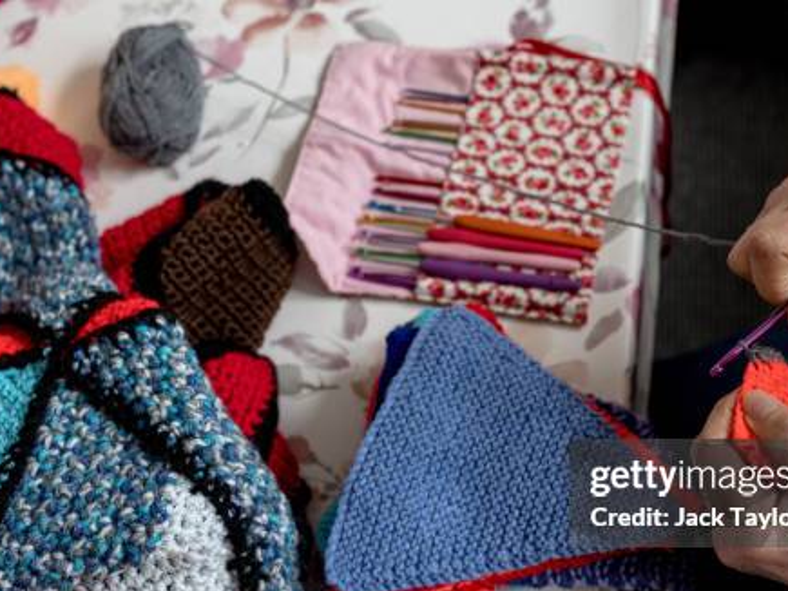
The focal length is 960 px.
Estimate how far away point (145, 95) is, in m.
0.882
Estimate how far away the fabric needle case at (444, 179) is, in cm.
86.6
